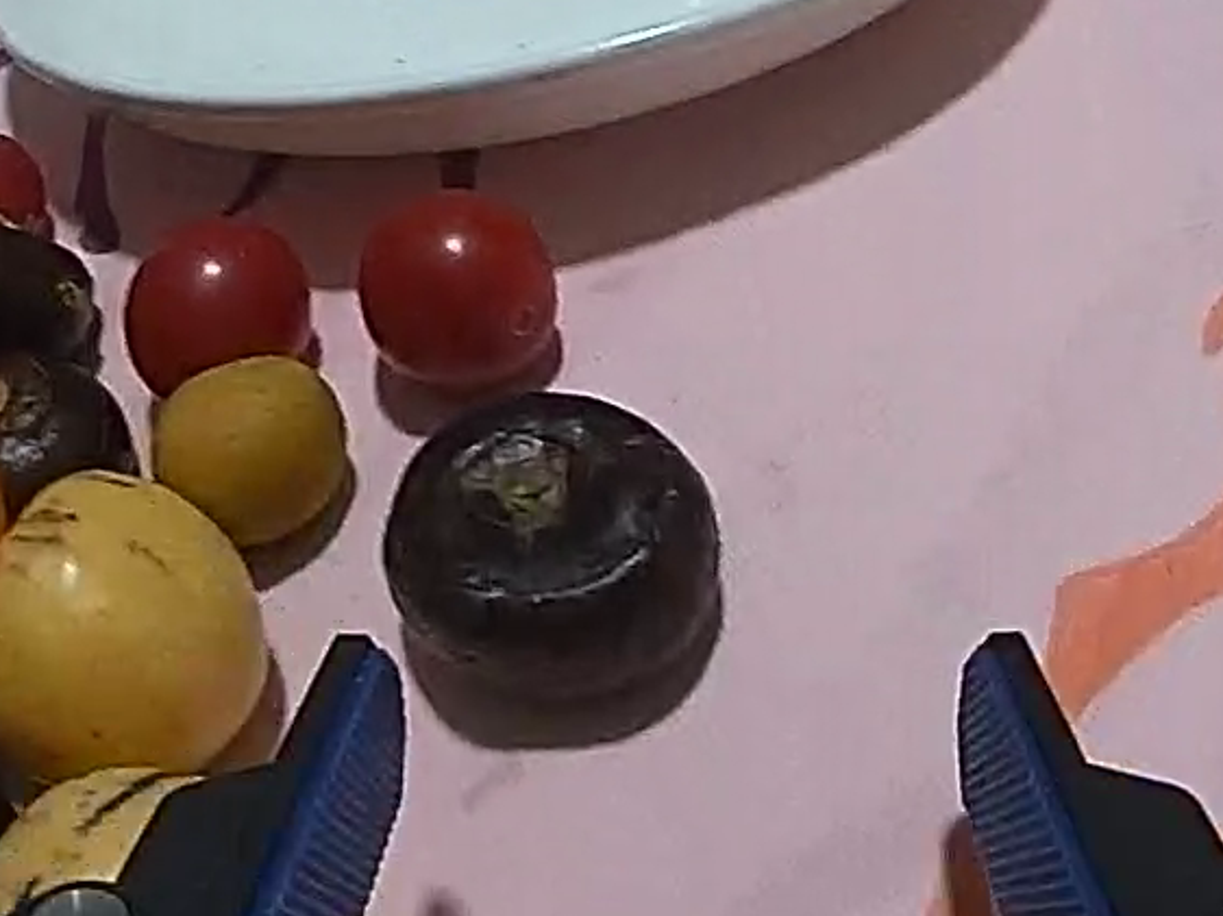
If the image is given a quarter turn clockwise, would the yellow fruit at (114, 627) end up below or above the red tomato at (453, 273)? above
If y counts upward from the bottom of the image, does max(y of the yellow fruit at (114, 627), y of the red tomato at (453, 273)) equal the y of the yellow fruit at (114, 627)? no
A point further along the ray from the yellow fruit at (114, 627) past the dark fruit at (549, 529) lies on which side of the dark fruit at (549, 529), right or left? right
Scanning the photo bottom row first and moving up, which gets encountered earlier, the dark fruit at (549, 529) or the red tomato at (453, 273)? the dark fruit
